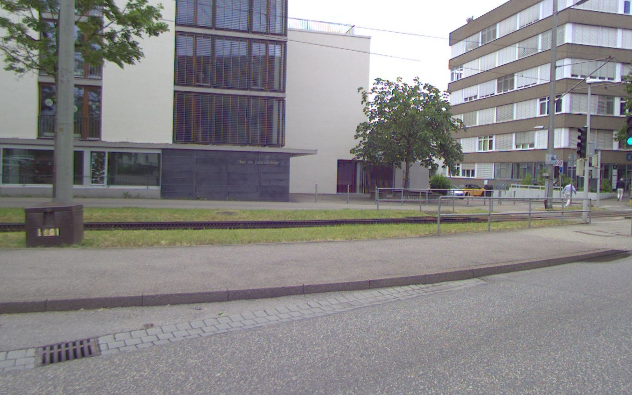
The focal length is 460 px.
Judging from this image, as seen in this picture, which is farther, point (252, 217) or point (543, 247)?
point (252, 217)

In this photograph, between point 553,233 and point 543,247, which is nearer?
point 543,247

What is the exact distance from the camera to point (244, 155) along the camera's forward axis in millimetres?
21134

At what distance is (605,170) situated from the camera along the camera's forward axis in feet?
156

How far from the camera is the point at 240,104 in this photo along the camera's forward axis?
22471 millimetres

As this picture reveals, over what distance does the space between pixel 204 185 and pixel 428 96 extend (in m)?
14.2

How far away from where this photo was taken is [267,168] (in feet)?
70.4

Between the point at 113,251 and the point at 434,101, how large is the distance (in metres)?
24.1

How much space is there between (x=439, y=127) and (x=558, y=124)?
25.7m

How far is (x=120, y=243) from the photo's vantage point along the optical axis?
8.13 meters

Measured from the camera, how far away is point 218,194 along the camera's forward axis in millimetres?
20954

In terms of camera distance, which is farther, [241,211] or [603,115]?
[603,115]

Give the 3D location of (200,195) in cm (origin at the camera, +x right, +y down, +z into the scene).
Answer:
(-519, -9, 2070)

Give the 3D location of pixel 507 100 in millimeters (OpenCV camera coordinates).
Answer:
(22320, -10943, 53341)

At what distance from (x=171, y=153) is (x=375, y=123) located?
15.5m

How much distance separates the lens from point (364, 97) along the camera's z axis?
108ft

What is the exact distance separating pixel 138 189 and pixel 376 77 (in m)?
15.1

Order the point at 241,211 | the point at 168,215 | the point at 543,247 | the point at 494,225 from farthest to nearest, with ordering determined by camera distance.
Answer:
the point at 241,211 → the point at 168,215 → the point at 494,225 → the point at 543,247

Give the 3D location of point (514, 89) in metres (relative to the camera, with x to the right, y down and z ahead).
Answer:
(22.60, -11.89, 51.98)

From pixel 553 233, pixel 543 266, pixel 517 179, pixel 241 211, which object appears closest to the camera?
pixel 543 266

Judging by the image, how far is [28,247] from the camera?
24.2 ft

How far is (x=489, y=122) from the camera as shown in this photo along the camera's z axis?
56474 millimetres

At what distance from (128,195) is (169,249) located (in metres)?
12.5
